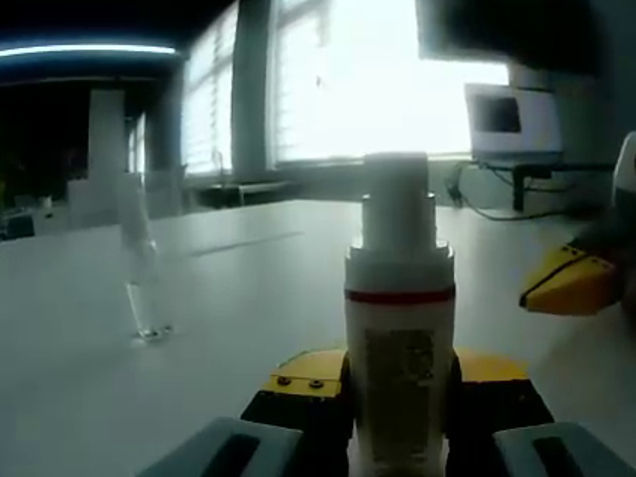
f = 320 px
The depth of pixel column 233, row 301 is 0.296 meters.
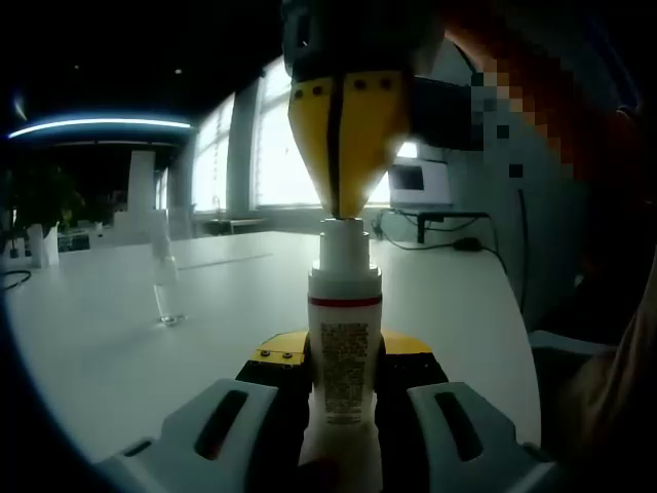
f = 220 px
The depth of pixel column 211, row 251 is 0.635 meters.
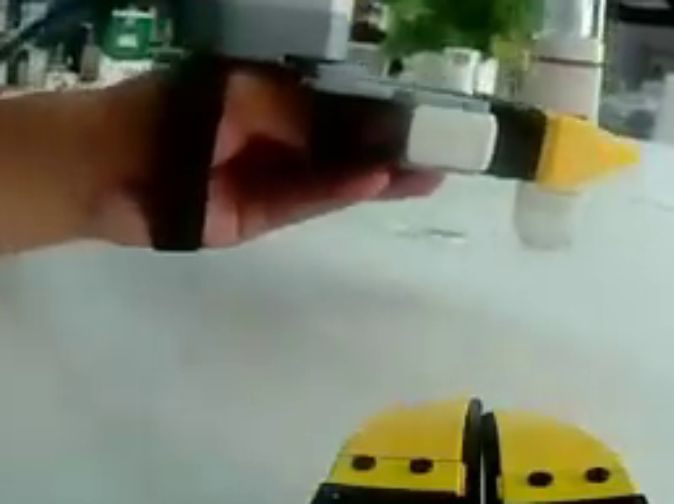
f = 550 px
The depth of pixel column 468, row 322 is 0.244 meters.
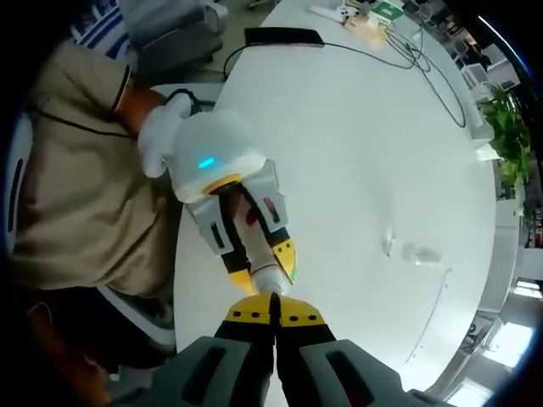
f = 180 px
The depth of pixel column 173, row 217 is 0.251 meters.
